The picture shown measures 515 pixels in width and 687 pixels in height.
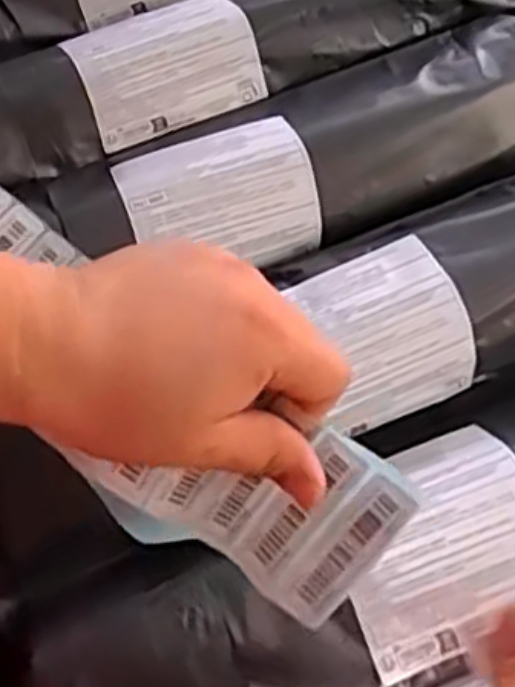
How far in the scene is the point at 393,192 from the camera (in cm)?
49.4

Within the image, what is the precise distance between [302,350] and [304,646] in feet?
0.49

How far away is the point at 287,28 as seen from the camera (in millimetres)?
492

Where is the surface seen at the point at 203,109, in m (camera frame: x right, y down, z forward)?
(-0.029, -0.130, 0.487)

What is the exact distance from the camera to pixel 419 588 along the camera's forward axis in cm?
42.9

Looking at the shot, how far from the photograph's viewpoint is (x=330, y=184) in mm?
479

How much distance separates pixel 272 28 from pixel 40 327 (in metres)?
0.26

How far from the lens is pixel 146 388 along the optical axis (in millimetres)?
316

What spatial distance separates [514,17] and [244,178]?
0.662 feet

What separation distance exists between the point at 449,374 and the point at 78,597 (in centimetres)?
20.5

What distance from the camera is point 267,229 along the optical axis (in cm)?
46.8

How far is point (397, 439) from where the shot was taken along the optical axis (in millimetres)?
477

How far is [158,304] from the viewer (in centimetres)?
31.7

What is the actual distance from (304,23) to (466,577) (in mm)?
291

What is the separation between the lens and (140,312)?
315mm

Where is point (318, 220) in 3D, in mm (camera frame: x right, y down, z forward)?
(32, -66, 478)

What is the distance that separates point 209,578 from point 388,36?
310 millimetres

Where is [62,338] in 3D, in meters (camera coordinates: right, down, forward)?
(-0.067, -0.002, 0.310)
